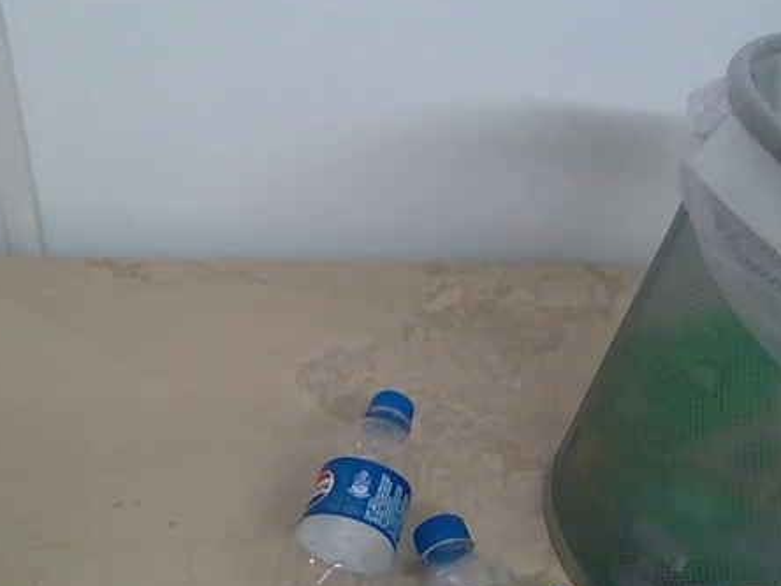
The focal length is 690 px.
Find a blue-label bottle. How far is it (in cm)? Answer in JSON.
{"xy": [350, 516], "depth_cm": 37.2}
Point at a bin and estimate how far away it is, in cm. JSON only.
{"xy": [718, 490], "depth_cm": 31.4}
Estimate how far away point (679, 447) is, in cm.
33.4
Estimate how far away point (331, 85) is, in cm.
53.1
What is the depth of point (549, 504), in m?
0.457
